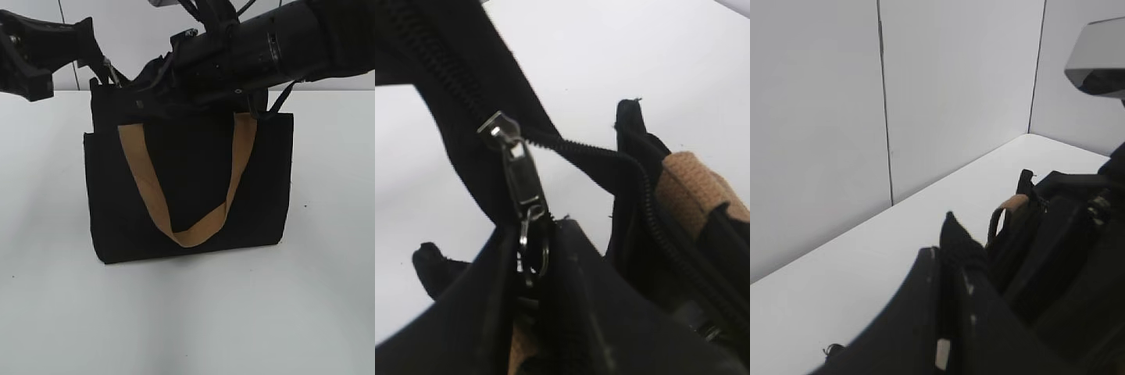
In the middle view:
When the zipper at 521,176 and the spot at pixel 612,311 are compared by camera distance, the farther is the zipper at 521,176.
Along the camera's viewing axis, the spot at pixel 737,183 is 33.3 centimetres out.
Between the spot at pixel 476,227 and the spot at pixel 583,89, the nearer to the camera turns out to be the spot at pixel 476,227.
Of the two, the spot at pixel 484,90 and the spot at pixel 634,51, the farther is the spot at pixel 634,51.
Looking through the camera, the spot at pixel 659,17 is about 46.9 centimetres away.
